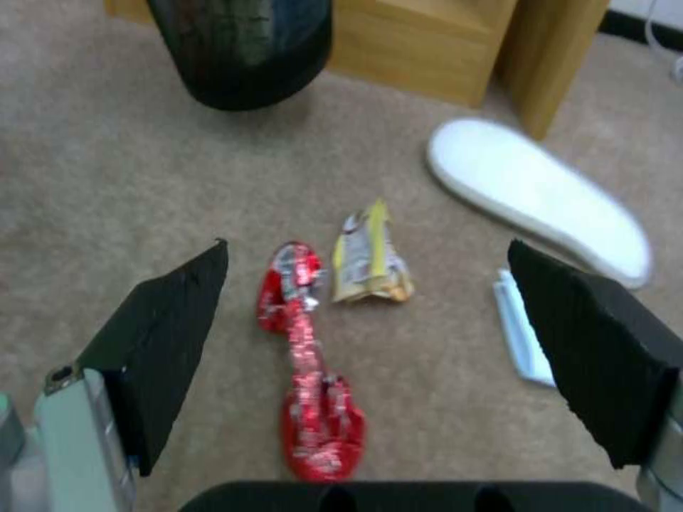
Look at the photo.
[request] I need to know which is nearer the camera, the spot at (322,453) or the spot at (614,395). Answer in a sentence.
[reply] Of the spot at (322,453) and the spot at (614,395), the one in front from the camera's view is the spot at (614,395).
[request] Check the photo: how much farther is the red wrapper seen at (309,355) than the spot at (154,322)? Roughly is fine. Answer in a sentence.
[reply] Taking the spot at (154,322) as the reference, the red wrapper seen at (309,355) is farther away by 15 cm.
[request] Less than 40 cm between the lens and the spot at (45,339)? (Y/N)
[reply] Y.
